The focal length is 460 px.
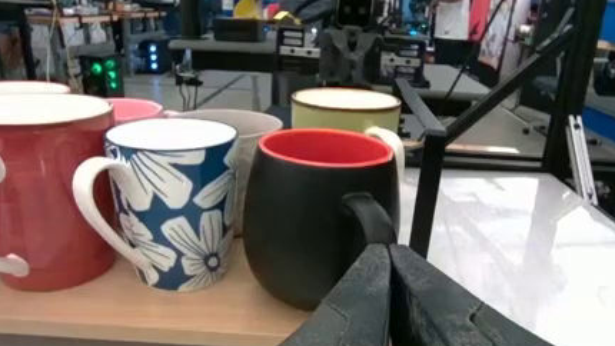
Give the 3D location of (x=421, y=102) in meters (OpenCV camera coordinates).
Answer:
(0.076, -0.047, 0.303)

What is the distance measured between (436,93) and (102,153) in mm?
976

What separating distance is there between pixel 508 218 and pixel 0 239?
1.766 feet

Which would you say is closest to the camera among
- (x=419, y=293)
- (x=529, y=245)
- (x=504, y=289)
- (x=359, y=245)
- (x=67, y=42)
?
(x=419, y=293)

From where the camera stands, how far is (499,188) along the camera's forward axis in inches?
27.29

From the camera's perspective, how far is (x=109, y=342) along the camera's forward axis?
1.119 feet

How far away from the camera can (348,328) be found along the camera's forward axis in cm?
6.6

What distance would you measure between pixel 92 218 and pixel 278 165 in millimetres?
121

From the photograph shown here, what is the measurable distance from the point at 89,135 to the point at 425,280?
0.283m

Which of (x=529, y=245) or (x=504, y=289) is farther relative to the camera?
(x=529, y=245)

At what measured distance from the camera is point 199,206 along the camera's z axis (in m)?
0.312

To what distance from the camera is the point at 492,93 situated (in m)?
0.757

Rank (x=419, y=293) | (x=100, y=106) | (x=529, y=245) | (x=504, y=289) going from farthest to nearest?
(x=529, y=245)
(x=504, y=289)
(x=100, y=106)
(x=419, y=293)

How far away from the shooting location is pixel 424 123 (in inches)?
9.90

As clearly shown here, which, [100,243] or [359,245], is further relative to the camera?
[100,243]

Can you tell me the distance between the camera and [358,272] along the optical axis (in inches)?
3.52

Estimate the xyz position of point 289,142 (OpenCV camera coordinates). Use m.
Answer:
(-0.012, -0.022, 0.336)

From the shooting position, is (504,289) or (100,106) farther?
(504,289)

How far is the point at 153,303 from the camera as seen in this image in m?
0.321

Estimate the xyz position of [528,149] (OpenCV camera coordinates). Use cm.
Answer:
(47.3, -5.1, 95.5)

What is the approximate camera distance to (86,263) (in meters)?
0.339

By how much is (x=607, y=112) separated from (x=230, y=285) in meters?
3.444

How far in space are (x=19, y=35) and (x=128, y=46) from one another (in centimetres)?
77.0
